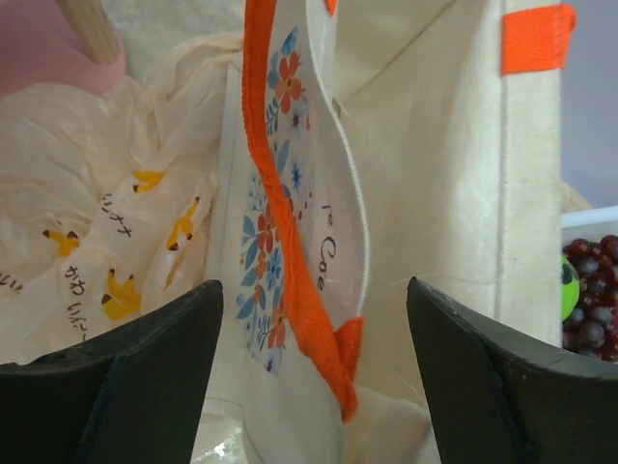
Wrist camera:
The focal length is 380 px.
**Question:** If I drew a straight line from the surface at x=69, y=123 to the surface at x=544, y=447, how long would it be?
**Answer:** 13.9 in.

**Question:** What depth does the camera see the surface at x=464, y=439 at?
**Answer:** 3.6 in.

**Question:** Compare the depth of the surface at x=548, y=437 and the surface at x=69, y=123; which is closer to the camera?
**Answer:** The surface at x=548, y=437.

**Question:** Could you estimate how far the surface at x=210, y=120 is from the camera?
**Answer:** 14.6 in.

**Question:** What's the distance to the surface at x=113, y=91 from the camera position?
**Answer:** 13.4 in.

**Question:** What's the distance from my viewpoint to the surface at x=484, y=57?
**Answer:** 8.9 in.

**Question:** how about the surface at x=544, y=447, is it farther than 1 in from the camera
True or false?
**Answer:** True.

